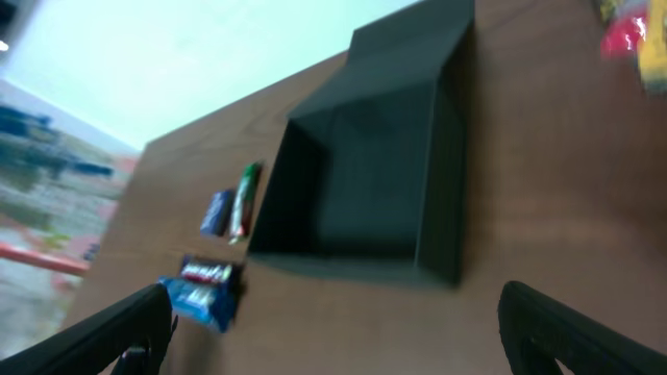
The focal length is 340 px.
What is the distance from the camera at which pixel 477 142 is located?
34.1cm

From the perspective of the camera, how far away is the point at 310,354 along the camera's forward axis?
1.147ft

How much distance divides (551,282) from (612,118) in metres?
0.147

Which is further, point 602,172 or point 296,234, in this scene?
point 296,234

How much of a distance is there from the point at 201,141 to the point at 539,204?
685 mm

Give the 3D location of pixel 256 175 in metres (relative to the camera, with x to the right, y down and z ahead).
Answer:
(-0.122, -0.017, 0.562)

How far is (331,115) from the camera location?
1.311 feet

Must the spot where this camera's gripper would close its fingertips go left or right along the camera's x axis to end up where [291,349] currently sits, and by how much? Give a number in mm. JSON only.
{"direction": "left", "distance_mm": 42}

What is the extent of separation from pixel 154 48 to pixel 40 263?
0.767m

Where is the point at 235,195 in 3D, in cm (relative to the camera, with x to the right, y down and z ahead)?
(-16.3, 1.6, 57.8)

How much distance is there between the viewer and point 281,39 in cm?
58.8

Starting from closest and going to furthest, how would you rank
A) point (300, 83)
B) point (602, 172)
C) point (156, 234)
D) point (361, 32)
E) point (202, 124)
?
point (602, 172) → point (361, 32) → point (300, 83) → point (156, 234) → point (202, 124)

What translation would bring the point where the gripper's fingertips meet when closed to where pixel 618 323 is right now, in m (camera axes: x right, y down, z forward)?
(0.189, 0.055, 0.125)

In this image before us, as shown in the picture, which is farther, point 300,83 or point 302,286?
point 300,83

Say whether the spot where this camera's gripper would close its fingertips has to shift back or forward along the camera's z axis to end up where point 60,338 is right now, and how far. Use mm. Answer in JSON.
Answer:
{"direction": "back", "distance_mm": 28}

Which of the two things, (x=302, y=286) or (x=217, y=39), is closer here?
(x=302, y=286)

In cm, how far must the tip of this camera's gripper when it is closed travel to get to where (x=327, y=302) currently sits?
28.6

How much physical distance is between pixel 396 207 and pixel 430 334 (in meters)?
0.130

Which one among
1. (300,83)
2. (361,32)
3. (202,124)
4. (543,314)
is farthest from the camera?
(202,124)

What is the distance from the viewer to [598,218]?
251 mm

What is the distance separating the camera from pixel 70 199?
1.035m

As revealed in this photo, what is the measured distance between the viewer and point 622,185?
0.822 ft

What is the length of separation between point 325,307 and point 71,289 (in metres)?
1.039

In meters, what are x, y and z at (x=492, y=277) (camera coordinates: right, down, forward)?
(0.134, 0.076, 0.278)

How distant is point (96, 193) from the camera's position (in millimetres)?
1083

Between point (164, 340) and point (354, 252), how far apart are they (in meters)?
0.288

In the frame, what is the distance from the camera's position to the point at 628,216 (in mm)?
241
